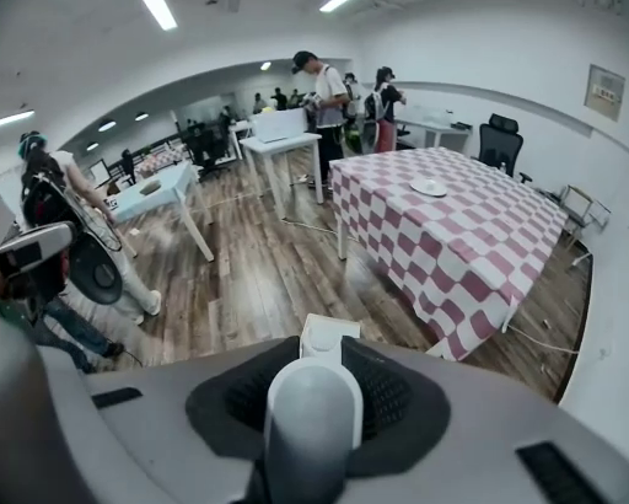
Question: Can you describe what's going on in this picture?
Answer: A wide-angle view shows a bright indoor room with white walls, a wood-look floor and several tables. A few people with backpacks stand around the tables, and one table on the right is covered with a checkered cloth. Part of the gripper holding the camera fills the bottom of the view.

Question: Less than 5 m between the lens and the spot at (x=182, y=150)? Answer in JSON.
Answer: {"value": true}

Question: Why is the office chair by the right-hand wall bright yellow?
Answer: The office chair by the right-hand wall is actually black, not yellow.

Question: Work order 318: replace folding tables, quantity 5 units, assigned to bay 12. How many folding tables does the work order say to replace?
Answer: The work order says to replace 5 units.

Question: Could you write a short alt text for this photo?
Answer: Fisheye view from a gripper of people standing among tables in a white-walled room with a wood-look floor.

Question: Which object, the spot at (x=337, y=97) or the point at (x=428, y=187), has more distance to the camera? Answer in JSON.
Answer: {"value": "spot at (x=337, y=97)"}

